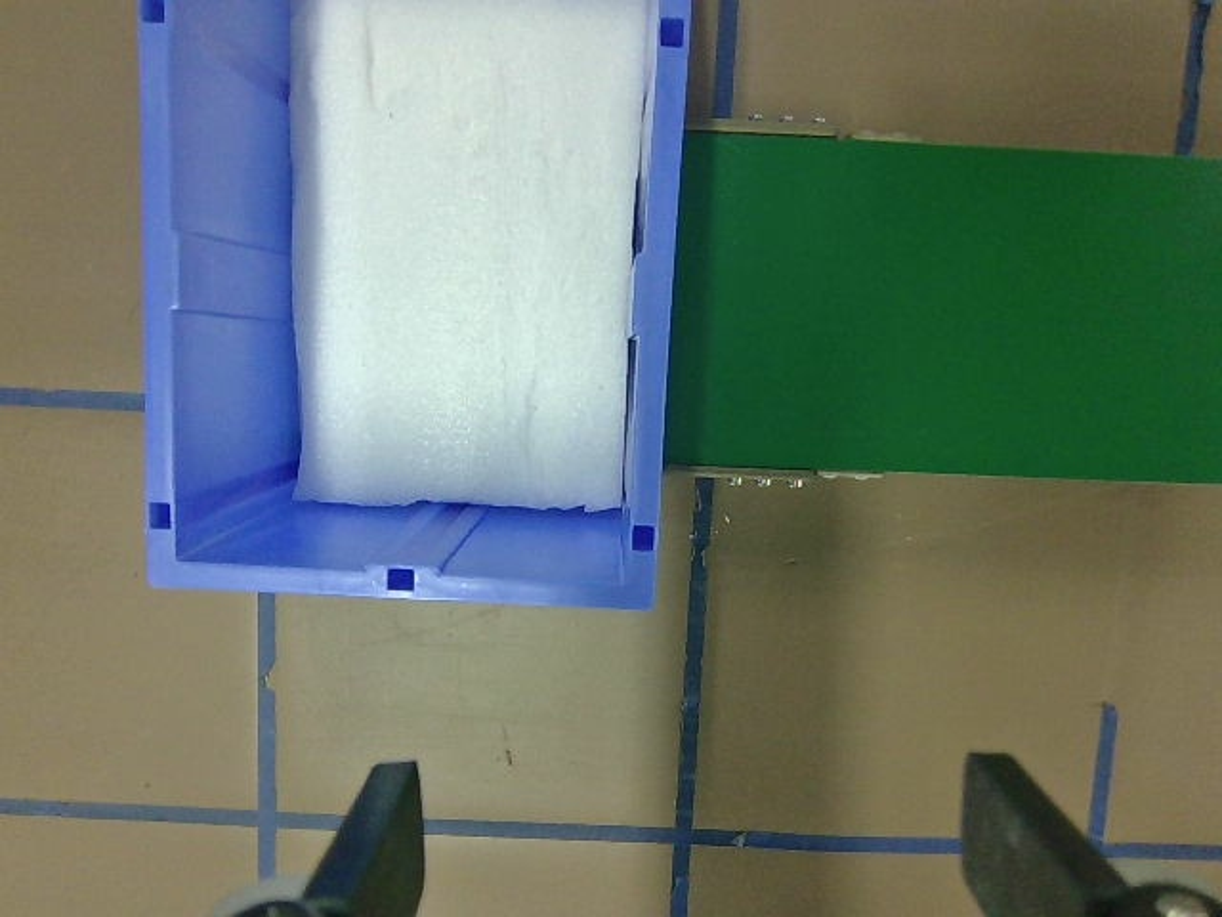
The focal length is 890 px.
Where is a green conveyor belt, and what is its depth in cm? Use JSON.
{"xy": [898, 306], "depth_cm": 40.3}
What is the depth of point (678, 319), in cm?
40.2
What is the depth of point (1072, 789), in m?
0.511
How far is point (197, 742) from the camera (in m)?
0.505
